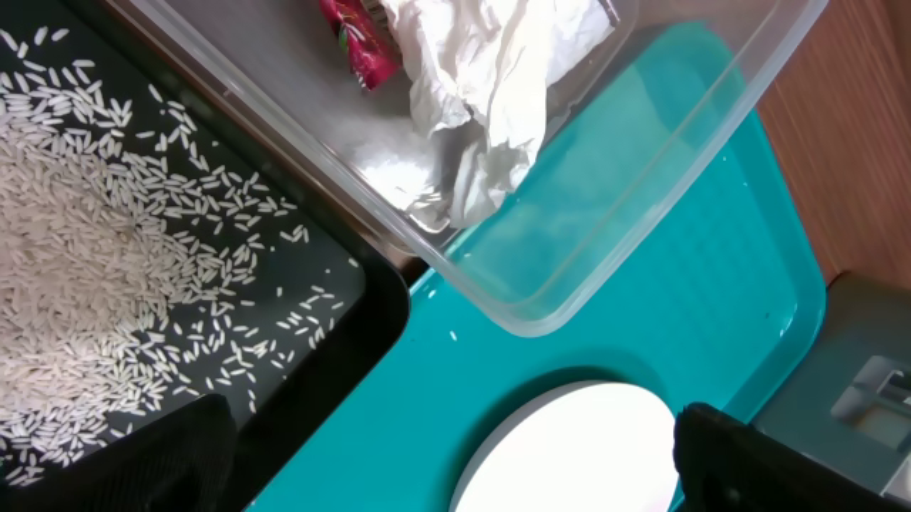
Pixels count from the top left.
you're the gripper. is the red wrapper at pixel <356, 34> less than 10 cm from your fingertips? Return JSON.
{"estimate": false}
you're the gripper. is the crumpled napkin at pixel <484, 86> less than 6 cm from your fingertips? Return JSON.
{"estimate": false}
